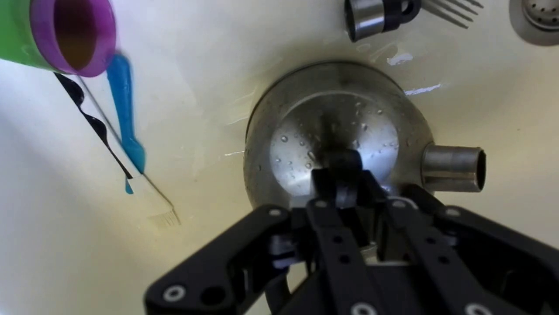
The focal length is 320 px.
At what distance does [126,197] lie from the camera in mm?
404

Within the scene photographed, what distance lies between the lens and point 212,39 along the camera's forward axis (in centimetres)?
30.8

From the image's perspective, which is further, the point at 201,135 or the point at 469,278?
the point at 201,135

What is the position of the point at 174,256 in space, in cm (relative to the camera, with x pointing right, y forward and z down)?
(-15.4, 45.7, 14.0)

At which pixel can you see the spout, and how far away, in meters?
[454,168], 0.213 meters

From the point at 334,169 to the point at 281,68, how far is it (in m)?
0.192

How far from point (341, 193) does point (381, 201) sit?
25mm

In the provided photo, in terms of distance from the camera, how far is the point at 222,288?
86mm

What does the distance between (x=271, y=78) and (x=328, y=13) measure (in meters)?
0.081

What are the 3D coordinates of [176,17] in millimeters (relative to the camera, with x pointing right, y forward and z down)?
(-98, 296, -130)

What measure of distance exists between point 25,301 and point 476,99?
0.500m

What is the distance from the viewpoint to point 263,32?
305mm

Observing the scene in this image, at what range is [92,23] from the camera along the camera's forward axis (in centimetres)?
29.1

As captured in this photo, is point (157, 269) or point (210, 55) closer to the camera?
point (210, 55)

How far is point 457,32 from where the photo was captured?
310mm

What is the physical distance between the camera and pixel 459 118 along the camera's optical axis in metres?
0.358

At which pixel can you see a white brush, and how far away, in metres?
[150, 199], 0.402 metres

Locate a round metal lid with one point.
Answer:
(290, 159)

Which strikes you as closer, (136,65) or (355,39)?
(355,39)

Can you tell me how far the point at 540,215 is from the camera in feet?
1.407

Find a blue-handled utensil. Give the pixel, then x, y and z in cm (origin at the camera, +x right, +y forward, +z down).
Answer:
[124,109], at (-16.7, 34.2, -5.2)
